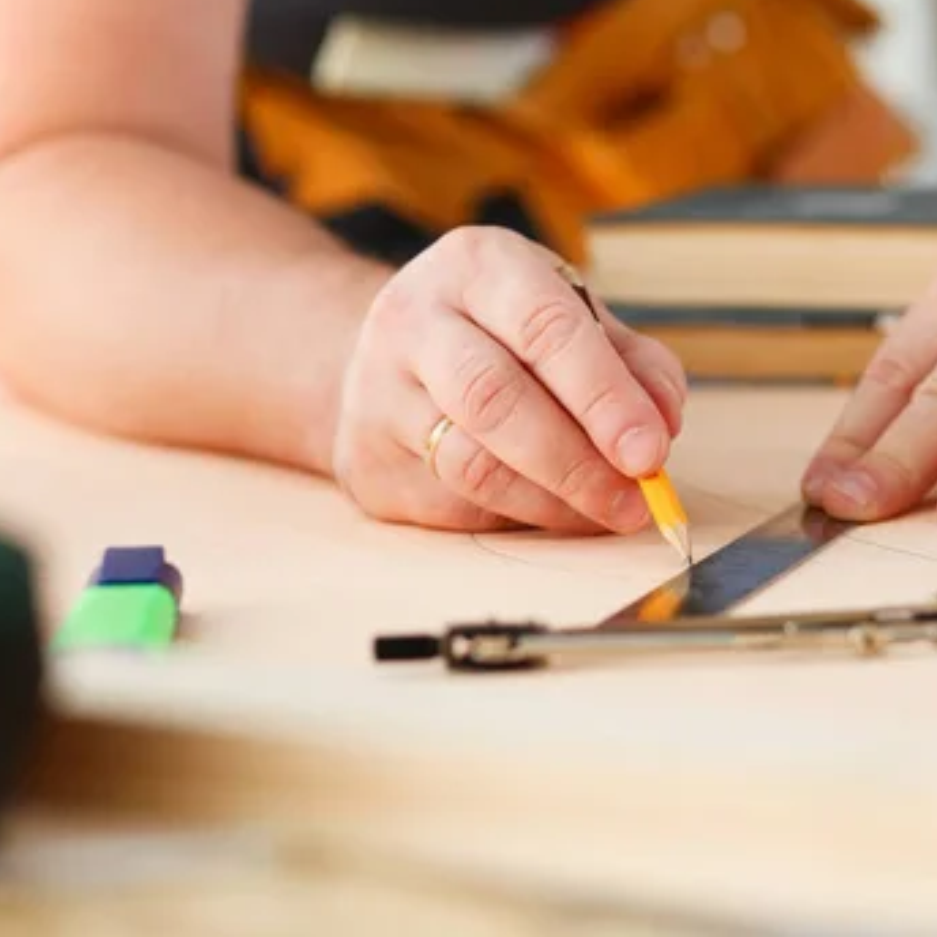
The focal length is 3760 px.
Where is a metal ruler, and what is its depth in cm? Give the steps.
Pixel: (736, 567)
Opposite edges: (600, 627), (834, 518)
Size in the image = sqrt((834 - 600)**2 + (627 - 518)**2) = 258 px
True size ~ 7.6 cm
Distance from the camera = focal length * true size / size in the image = 3760 * 7.6 / 258 = 110.8 cm
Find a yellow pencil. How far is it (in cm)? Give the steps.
Pixel: (660, 480)
Opposite edges: (565, 262), (687, 562)
Size in the image = sqrt((687 - 565)**2 + (562 - 262)**2) = 324 px
True size ~ 9.6 cm
Distance from the camera = focal length * true size / size in the image = 3760 * 9.6 / 324 = 111.4 cm
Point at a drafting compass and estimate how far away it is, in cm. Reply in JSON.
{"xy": [712, 619], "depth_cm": 102.7}
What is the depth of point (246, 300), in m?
1.295
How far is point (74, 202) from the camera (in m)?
1.366
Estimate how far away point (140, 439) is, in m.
1.325
